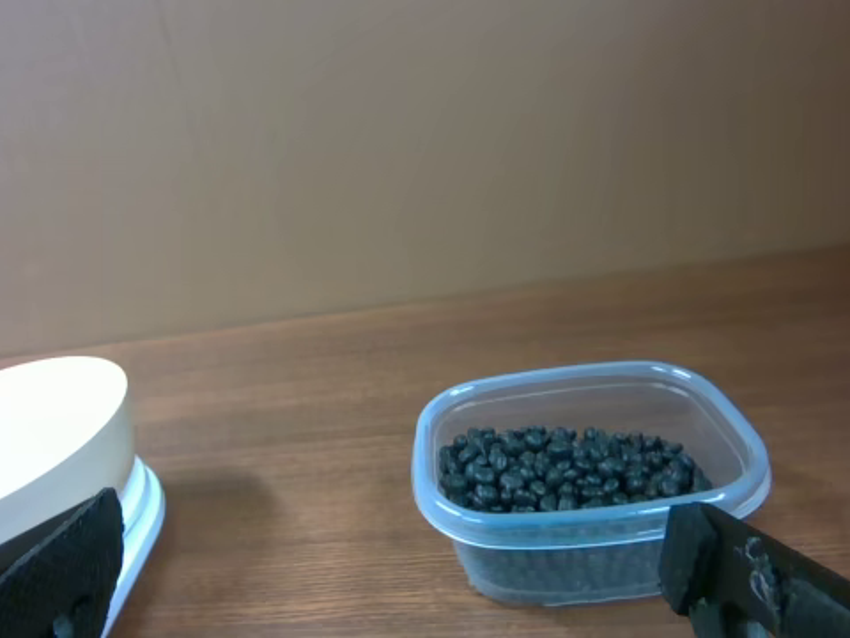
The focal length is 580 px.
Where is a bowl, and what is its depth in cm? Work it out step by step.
Location: (574, 557)
Endpoints: (418, 505), (766, 461)
Apparent size = √((766 - 418)² + (505 - 461)²) = 351 px
Physical size ≈ 15.2 cm
Depth = focal length · physical size / apparent size = 580 · 15.2 / 351 = 25.1 cm
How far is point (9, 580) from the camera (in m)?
0.068
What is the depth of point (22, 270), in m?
0.636
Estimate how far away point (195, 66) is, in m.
0.538
